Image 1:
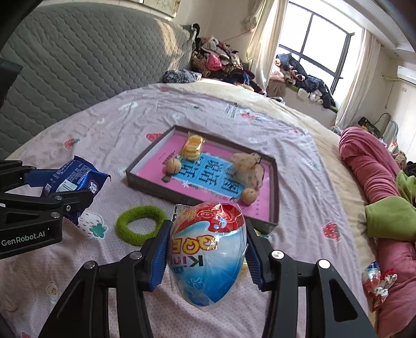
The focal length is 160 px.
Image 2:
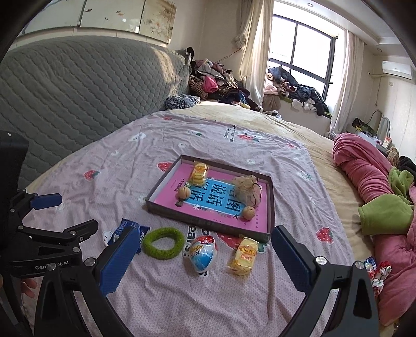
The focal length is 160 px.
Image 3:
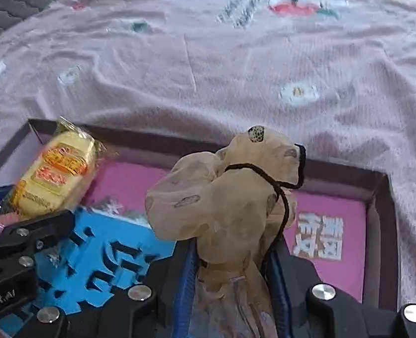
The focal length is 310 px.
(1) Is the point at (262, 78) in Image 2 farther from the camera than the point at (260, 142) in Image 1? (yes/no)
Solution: yes
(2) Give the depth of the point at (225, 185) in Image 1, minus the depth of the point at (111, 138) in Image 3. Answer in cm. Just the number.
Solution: 11.8
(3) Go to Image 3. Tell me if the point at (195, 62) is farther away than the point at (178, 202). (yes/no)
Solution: yes
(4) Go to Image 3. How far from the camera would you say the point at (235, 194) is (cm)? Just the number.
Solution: 10.2
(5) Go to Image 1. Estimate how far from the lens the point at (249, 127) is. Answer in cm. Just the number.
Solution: 60.4
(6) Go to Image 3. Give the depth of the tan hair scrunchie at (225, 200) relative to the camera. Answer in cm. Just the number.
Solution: 10.3
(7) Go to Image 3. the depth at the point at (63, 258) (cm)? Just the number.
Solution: 18.7
